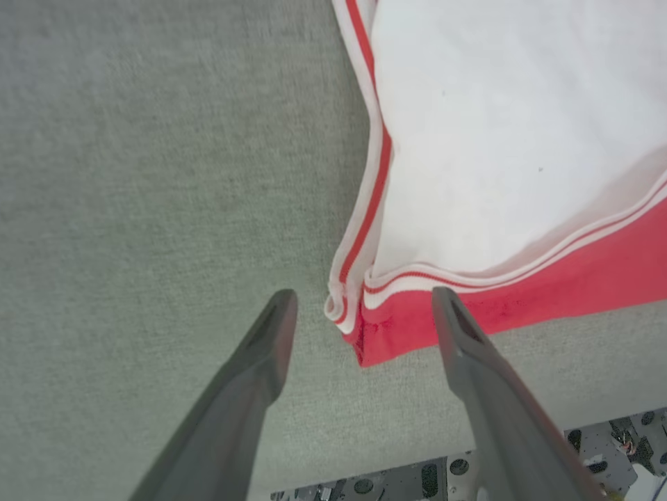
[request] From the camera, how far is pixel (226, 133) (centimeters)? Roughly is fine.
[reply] 13 centimeters
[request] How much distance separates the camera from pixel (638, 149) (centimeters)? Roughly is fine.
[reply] 12 centimeters
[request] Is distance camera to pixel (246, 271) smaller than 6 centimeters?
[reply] No
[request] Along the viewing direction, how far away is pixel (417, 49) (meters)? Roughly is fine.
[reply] 0.12 meters
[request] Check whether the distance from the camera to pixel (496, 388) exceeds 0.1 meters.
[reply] No
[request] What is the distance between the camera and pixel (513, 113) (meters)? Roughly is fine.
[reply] 0.12 meters
